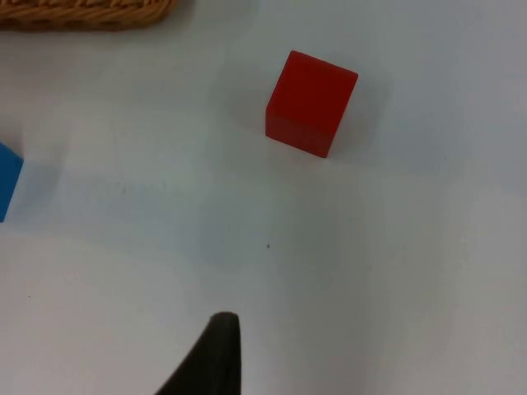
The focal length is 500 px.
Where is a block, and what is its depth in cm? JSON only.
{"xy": [314, 90], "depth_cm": 33.0}
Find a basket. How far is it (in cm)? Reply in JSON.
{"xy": [53, 14], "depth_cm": 33.2}
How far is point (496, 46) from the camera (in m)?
0.393
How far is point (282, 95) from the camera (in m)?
0.329
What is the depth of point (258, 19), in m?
0.397
